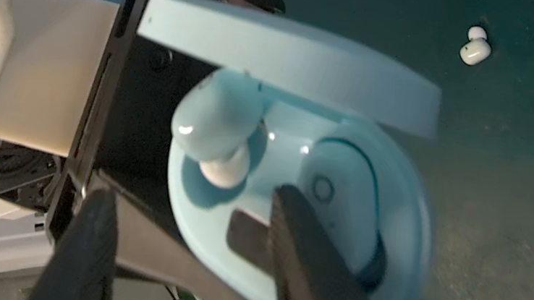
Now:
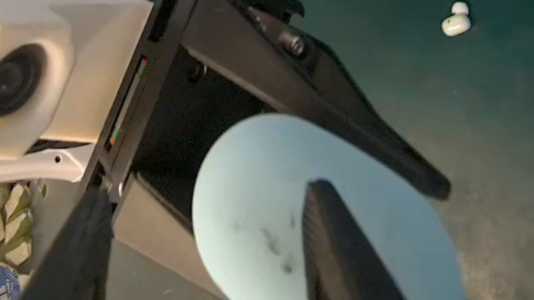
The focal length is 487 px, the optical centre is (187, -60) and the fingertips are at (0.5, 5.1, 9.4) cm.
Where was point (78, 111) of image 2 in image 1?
[38, 112]
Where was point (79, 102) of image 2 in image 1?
[36, 99]
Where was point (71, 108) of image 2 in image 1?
[24, 100]
